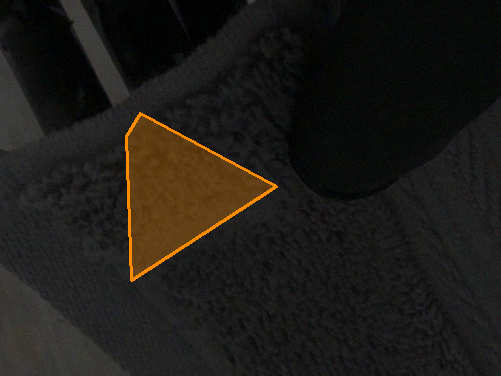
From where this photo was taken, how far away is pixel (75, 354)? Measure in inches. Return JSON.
{"result_in": 21.8}
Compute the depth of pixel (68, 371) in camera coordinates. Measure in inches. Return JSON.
{"result_in": 21.6}
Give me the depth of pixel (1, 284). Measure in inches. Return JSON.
{"result_in": 23.4}
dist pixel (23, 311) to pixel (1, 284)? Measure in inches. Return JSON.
{"result_in": 1.6}
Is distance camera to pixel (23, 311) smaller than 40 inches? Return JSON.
{"result": true}
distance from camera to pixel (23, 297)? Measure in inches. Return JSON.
{"result_in": 23.0}
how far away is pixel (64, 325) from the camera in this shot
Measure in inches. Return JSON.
{"result_in": 22.3}
